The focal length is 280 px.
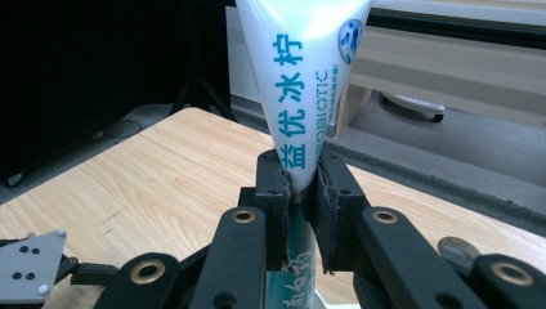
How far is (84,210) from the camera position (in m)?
0.384

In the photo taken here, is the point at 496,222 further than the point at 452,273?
Yes

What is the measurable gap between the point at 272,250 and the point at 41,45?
1429 mm

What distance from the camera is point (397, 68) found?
1.229m

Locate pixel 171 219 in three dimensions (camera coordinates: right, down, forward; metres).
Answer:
(-0.134, 0.087, 0.372)

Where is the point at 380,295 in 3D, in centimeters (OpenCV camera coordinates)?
(2.5, 3.2, 6.4)

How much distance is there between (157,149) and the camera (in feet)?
1.618

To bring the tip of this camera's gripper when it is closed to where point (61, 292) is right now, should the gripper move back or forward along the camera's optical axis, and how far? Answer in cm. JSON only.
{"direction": "forward", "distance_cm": 18.3}

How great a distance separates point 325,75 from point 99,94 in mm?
1541

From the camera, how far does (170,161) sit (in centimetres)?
46.7

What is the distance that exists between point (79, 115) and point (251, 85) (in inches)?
35.25

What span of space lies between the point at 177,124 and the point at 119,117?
1.096 metres

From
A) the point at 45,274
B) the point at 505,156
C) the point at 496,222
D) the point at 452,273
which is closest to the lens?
the point at 452,273

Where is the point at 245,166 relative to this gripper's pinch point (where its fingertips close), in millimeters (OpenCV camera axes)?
(-53, 14, 346)

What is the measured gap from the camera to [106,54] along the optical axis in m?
1.291

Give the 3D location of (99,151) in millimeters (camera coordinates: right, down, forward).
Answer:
(-906, -16, 1461)

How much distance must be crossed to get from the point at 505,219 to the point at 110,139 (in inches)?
74.93

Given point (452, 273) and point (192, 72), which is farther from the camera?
point (192, 72)

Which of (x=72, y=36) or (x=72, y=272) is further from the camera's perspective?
(x=72, y=36)

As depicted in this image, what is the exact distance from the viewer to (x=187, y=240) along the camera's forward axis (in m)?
0.347

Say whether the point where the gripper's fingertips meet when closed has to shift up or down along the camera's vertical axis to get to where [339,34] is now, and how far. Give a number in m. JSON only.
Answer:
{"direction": "up", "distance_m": 0.037}

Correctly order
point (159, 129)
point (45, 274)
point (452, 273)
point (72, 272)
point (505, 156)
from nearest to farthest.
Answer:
point (452, 273) < point (45, 274) < point (72, 272) < point (159, 129) < point (505, 156)

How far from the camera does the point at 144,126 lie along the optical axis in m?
1.611

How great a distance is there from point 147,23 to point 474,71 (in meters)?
1.479

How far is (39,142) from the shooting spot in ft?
3.966

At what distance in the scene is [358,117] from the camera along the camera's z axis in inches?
67.72

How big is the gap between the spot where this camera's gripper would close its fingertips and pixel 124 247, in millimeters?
312
